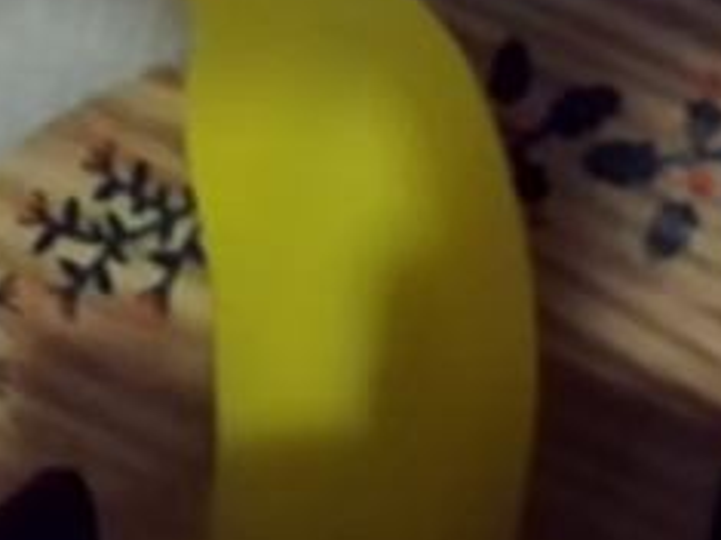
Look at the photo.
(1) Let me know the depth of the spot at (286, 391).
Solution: The picture puts the spot at (286, 391) at a depth of 11.7 centimetres.
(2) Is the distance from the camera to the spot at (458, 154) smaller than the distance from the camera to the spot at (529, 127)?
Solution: Yep.
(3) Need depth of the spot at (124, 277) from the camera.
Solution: The distance between the camera and the spot at (124, 277) comes out to 15.3 centimetres.
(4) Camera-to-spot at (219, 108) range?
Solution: From the viewpoint of this photo, the spot at (219, 108) is 11.8 centimetres away.
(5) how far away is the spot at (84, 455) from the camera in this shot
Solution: Relative to the camera, the spot at (84, 455) sits at a depth of 15.7 centimetres.
